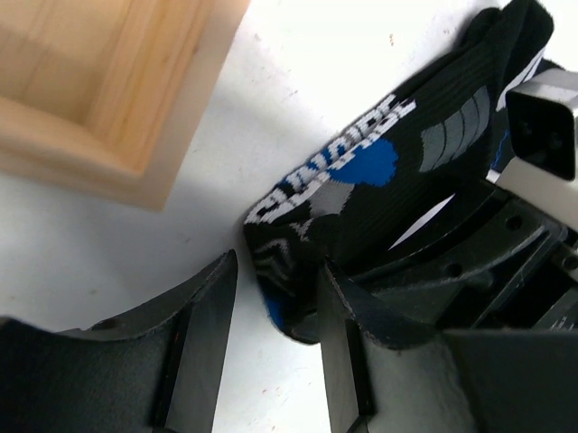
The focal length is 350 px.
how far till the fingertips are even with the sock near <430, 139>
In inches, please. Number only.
2.8
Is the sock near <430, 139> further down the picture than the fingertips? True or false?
False
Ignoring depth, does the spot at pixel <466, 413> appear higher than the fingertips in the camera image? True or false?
False
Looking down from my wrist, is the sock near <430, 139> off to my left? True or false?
False
